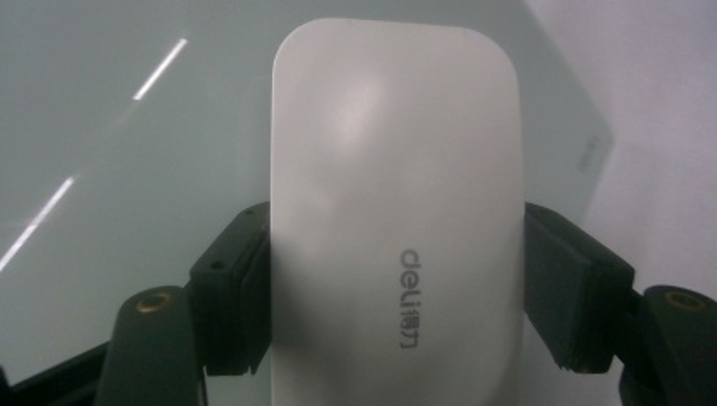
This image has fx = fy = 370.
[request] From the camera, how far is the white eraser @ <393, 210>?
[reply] About 3.1 inches.
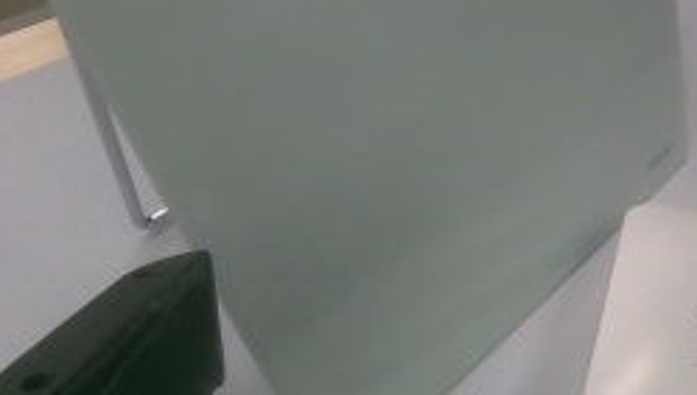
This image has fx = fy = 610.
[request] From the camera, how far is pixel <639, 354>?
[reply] About 6.6 inches.
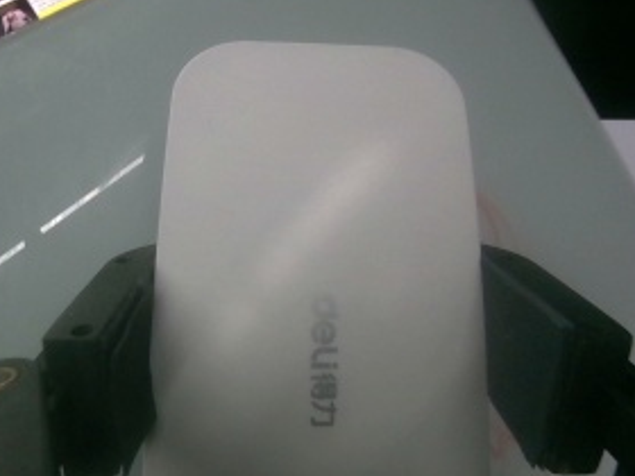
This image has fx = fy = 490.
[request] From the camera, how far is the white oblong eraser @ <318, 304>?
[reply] About 3.4 inches.
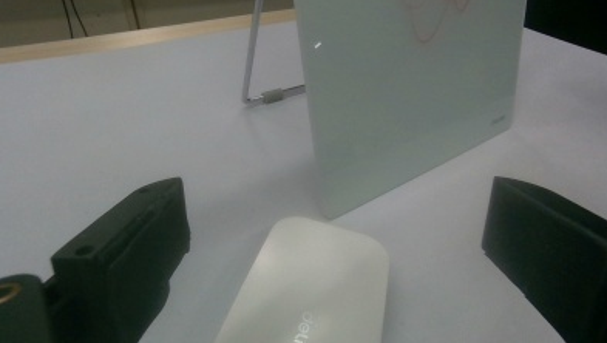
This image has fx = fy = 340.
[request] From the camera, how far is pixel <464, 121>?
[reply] About 10.3 inches.
